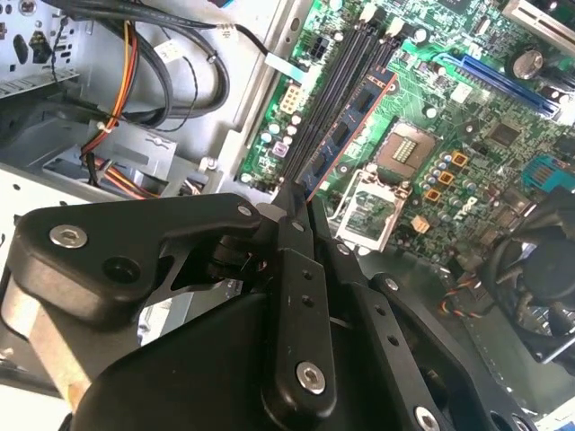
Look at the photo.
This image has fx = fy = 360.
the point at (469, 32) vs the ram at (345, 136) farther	point at (469, 32)
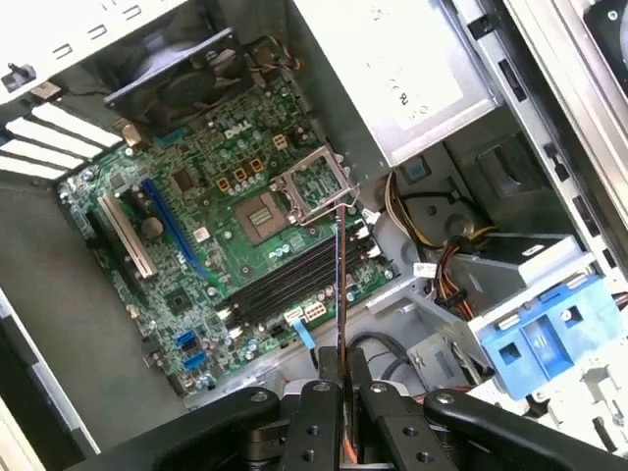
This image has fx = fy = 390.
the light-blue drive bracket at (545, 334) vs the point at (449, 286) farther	point at (449, 286)
